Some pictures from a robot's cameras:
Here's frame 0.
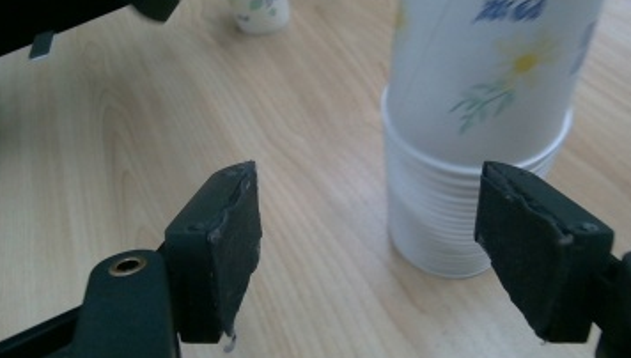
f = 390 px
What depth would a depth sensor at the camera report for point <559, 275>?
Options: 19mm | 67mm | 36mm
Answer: 67mm
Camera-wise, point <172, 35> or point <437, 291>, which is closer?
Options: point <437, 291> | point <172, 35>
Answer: point <437, 291>
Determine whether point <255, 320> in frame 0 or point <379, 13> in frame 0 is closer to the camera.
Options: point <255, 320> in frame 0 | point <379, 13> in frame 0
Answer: point <255, 320> in frame 0
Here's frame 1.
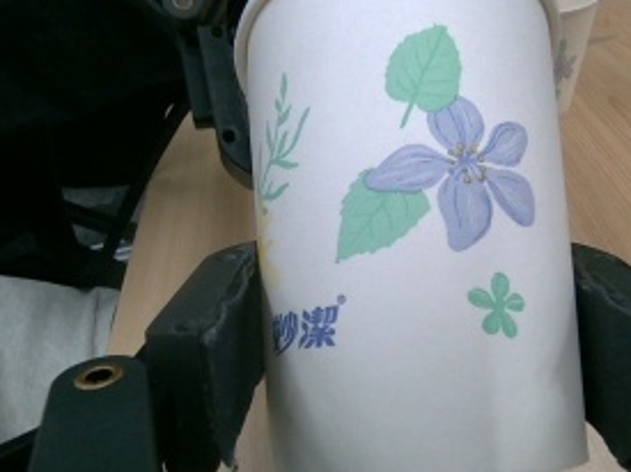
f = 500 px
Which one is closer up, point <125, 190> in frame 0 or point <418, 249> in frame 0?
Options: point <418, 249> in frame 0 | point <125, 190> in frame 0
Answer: point <418, 249> in frame 0
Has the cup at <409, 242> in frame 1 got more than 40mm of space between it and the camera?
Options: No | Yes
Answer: Yes
